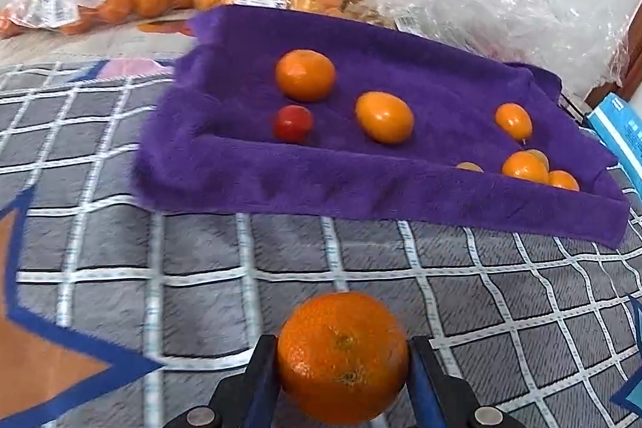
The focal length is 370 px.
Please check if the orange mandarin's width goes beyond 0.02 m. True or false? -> true
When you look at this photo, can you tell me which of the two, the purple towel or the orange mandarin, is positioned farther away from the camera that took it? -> the purple towel
